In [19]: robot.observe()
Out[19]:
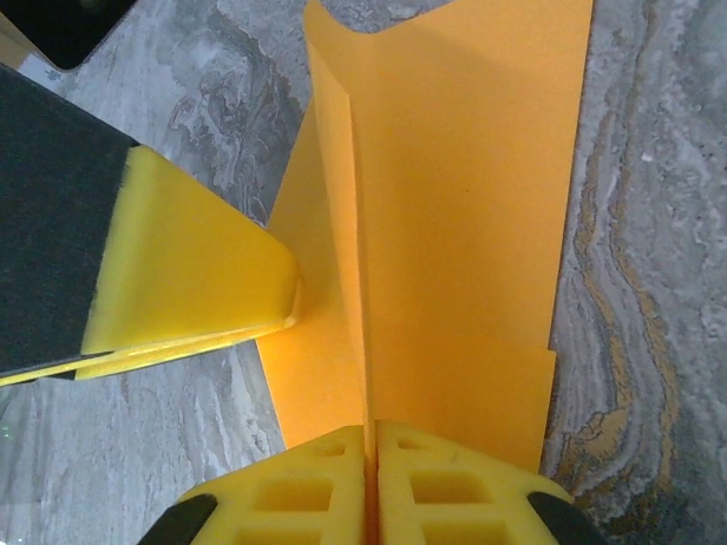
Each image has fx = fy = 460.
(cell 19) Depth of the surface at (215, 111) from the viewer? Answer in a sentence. The surface at (215, 111) has a depth from the camera of 22.7 cm.
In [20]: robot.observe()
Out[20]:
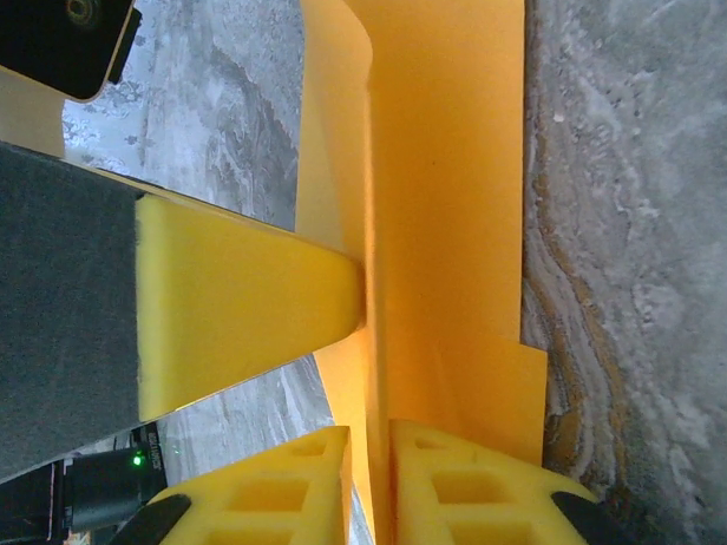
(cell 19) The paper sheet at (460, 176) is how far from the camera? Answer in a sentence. The paper sheet at (460, 176) appears at a camera distance of 11.5 cm.
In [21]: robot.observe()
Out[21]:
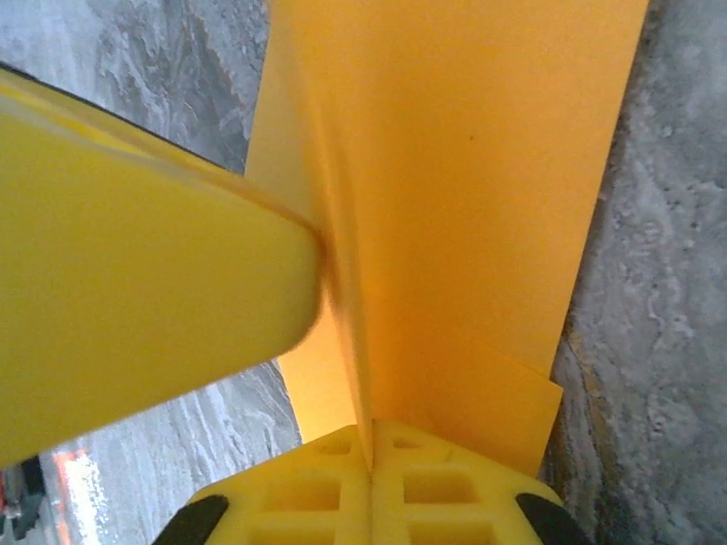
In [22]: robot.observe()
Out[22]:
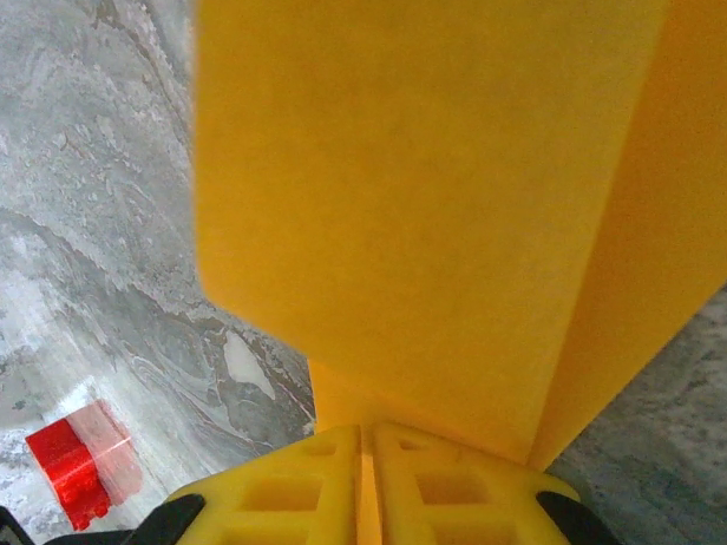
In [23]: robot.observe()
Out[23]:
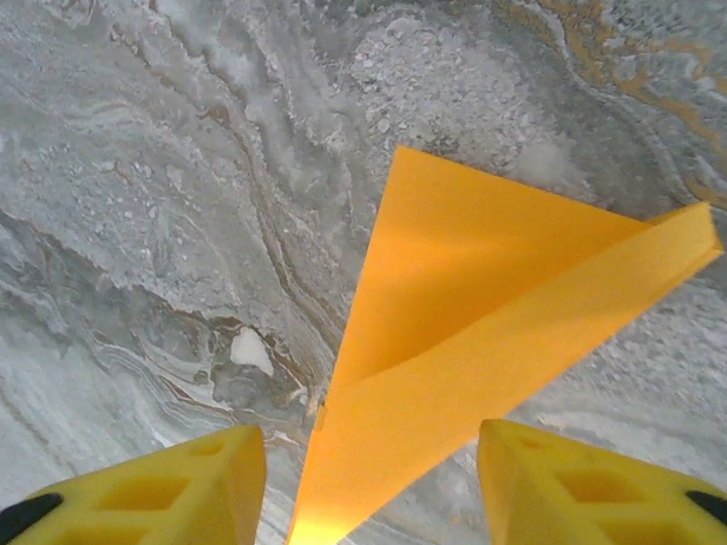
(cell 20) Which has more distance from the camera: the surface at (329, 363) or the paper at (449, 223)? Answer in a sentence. For the paper at (449, 223) versus the surface at (329, 363), the deeper object is the surface at (329, 363).
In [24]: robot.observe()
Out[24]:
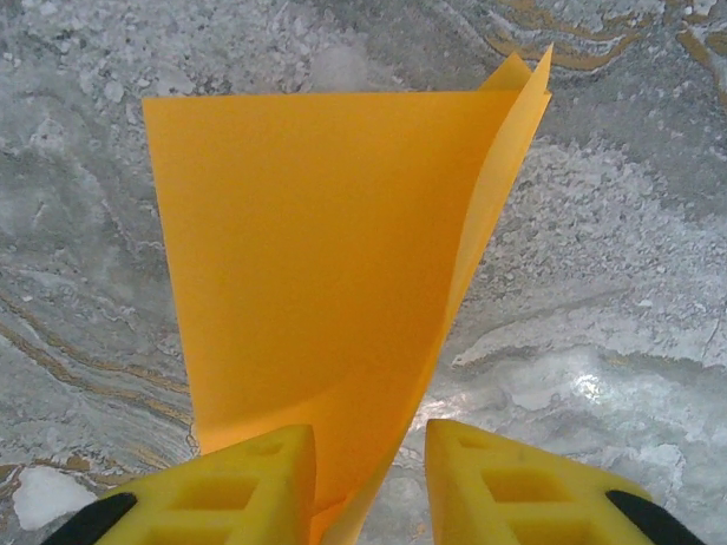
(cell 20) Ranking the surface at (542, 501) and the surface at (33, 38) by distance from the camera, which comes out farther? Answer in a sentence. Given the surface at (542, 501) and the surface at (33, 38), the farther one from the lens is the surface at (33, 38).
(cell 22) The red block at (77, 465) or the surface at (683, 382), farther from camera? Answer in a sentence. Of the red block at (77, 465) and the surface at (683, 382), the camera is farther from the red block at (77, 465).
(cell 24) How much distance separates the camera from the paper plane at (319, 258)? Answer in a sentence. The estimated depth of the paper plane at (319, 258) from the camera is 10.6 cm.
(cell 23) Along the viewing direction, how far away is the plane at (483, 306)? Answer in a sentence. The depth of the plane at (483, 306) is 13.1 cm.
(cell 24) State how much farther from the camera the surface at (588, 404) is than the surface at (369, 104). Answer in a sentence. Subtracting the depth of the surface at (369, 104) from that of the surface at (588, 404) gives 2.5 cm.
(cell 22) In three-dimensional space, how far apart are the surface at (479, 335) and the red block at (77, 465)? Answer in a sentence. Taking depth into account, the surface at (479, 335) and the red block at (77, 465) are 44.5 cm apart.
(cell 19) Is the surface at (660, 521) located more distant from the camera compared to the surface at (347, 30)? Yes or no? no
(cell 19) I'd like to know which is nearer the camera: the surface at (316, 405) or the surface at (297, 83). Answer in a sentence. When the surface at (316, 405) and the surface at (297, 83) are compared by distance to the camera, the closer is the surface at (316, 405).
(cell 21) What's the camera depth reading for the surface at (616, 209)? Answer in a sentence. The range from the camera to the surface at (616, 209) is 6.9 cm.
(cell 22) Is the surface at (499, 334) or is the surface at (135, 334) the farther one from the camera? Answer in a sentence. Between the surface at (499, 334) and the surface at (135, 334), the object deeper in the scene is the surface at (135, 334).
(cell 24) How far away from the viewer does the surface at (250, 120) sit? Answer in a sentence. The distance from the camera to the surface at (250, 120) is 9.8 cm.
